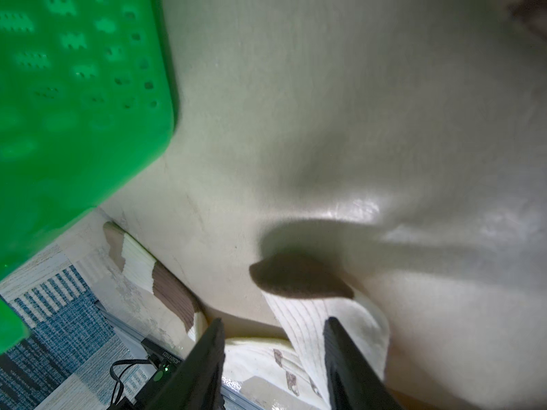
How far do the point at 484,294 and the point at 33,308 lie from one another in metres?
0.730

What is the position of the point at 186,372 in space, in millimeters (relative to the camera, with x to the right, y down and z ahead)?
(-25, 45, 67)

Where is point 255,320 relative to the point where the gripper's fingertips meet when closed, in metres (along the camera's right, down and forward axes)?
(-0.016, 0.037, 0.091)

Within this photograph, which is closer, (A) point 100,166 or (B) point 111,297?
(A) point 100,166

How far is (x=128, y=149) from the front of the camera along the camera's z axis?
0.304ft

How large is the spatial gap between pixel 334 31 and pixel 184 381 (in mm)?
106

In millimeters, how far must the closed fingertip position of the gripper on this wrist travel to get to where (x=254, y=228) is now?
55

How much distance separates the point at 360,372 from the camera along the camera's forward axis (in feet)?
0.219

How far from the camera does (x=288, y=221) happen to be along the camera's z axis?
0.119 metres

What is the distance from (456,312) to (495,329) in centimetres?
1.3

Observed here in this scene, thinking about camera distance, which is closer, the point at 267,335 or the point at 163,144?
the point at 163,144

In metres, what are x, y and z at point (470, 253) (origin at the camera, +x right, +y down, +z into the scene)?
(0.070, 0.016, 0.082)

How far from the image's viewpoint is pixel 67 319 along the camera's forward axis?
53.5 cm

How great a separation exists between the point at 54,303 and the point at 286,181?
0.675 m

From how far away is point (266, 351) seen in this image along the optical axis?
0.620 feet

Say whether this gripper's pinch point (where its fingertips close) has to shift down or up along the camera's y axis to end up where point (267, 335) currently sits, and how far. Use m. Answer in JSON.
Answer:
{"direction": "down", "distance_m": 0.049}

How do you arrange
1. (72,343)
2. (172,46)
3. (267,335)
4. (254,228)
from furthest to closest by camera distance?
1. (72,343)
2. (267,335)
3. (254,228)
4. (172,46)

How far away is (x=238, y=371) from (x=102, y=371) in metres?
0.575

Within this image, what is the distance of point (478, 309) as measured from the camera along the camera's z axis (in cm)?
9.0

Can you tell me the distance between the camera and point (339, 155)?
0.089m

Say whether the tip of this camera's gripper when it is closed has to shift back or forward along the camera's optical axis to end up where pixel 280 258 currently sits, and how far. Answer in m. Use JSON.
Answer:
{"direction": "forward", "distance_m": 0.039}

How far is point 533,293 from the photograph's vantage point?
7.8cm

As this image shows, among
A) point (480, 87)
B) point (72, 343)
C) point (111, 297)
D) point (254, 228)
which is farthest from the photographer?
point (72, 343)

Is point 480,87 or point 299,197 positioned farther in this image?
point 299,197

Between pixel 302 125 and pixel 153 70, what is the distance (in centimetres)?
6.7

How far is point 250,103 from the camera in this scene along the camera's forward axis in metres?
0.098

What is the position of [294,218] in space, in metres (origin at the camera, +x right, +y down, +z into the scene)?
(0.011, 0.006, 0.115)
